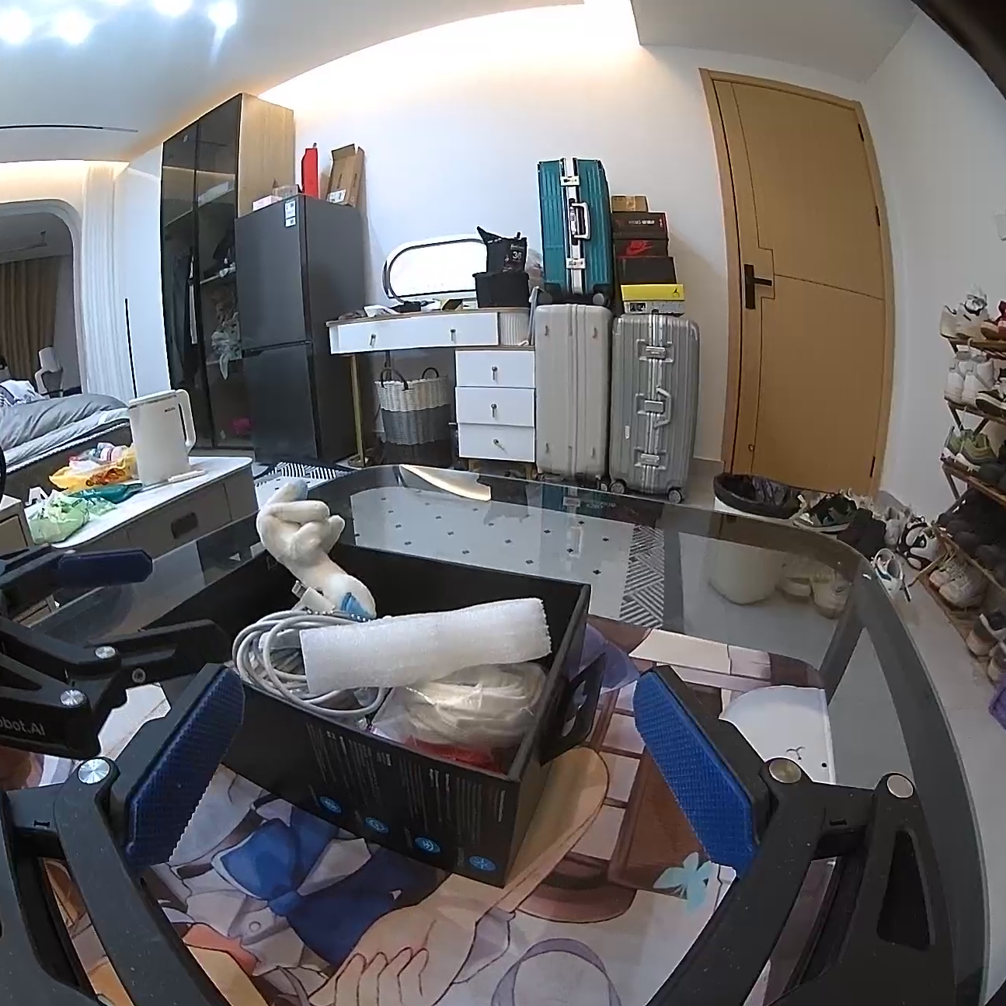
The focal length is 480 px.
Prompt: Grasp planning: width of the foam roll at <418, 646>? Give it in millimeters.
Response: Approximately 24 mm

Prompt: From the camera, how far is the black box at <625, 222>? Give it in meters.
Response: Approximately 1.534 m

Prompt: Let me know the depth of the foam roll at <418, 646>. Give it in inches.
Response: Approximately 6.4 in

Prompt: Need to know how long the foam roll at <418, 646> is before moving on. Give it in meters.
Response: Approximately 0.090 m

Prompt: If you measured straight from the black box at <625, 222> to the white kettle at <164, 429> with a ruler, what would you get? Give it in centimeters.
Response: Approximately 184.7 cm

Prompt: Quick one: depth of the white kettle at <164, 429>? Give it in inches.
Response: Approximately 40.0 in

